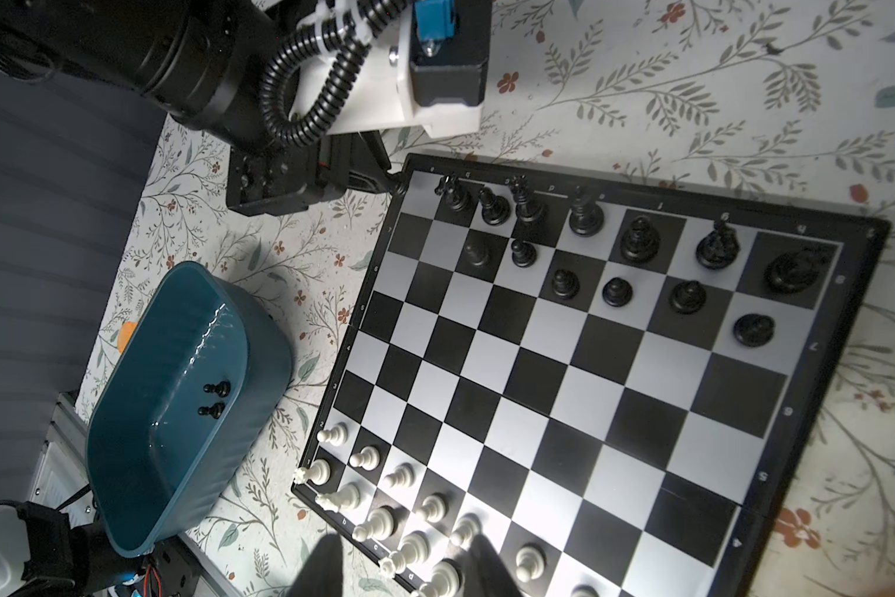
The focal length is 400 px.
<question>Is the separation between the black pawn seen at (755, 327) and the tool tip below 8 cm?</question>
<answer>No</answer>
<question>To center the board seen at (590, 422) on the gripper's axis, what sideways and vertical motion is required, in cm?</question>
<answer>Right: 11.1 cm, down: 6.1 cm</answer>
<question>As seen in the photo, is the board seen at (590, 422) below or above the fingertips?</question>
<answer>Above</answer>
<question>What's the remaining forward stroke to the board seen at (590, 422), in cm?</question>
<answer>~12.2 cm</answer>
